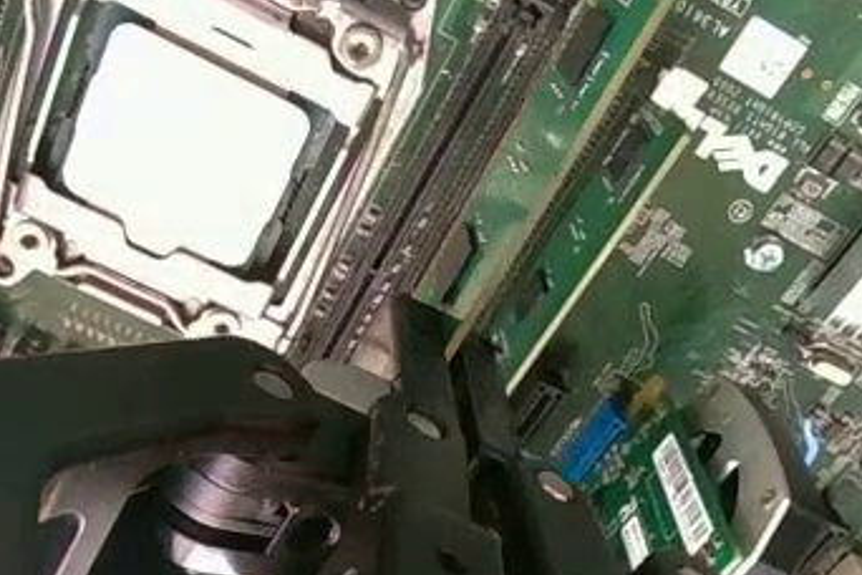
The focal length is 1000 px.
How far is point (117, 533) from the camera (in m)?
0.109
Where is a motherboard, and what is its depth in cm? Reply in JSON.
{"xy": [759, 119], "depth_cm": 20.3}
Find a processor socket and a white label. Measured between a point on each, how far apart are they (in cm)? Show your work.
Processor socket: pixel (205, 117), depth ≈ 20.1 cm
White label: pixel (671, 465), depth ≈ 20.4 cm
Gap in the image plane ≈ 11.8 cm
Depth gap = 20.4 - 20.1 = 0.3 cm
Straight-line distance = sqrt(gap in the image plane^2 + depth gap^2) = sqrt(11.8^2 + 0.3^2) = 11.8 cm
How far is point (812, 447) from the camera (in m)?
0.224
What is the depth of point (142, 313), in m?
0.229
